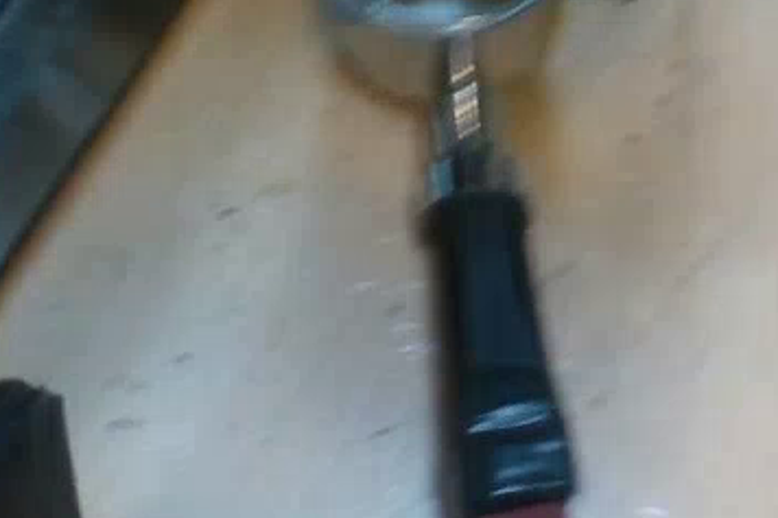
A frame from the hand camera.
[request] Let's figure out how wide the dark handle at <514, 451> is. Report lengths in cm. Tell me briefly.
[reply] Edge to edge, the dark handle at <514, 451> spans 2.0 cm.
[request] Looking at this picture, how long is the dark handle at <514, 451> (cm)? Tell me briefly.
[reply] The actual length of the dark handle at <514, 451> is close to 7.2 cm.
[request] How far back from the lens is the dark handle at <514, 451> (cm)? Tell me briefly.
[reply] From the viewpoint of this photo, the dark handle at <514, 451> is 27.4 cm away.
